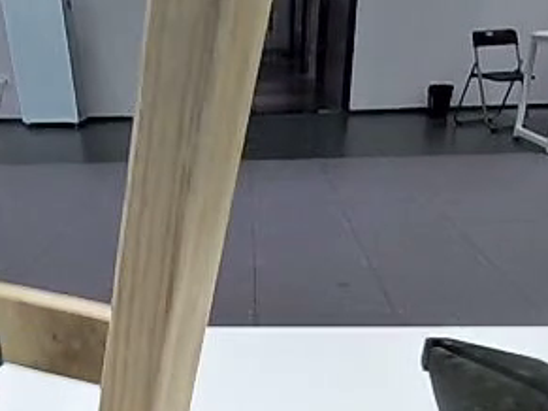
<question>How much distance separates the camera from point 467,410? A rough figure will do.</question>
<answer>~0.09 meters.</answer>
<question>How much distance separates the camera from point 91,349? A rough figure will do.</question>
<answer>~0.17 meters.</answer>
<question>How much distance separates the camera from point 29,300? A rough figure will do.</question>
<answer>~0.18 meters.</answer>
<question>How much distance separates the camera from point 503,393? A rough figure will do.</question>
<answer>~0.08 meters.</answer>
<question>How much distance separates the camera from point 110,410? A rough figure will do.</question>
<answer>~0.16 meters.</answer>
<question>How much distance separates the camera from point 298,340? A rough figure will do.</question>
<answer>~0.41 meters.</answer>
